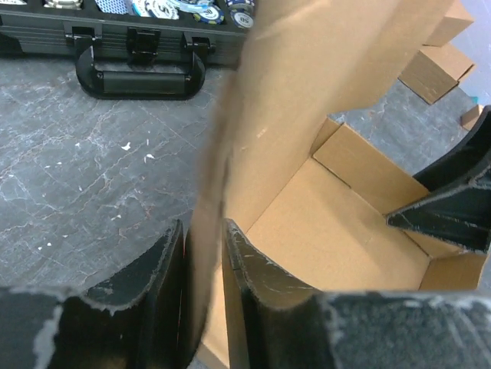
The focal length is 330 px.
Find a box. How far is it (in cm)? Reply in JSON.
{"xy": [439, 67], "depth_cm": 50.1}
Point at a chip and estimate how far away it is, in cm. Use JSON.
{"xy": [206, 18], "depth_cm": 37.7}
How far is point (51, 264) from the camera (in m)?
0.261
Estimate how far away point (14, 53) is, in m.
0.347
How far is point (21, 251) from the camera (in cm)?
26.0
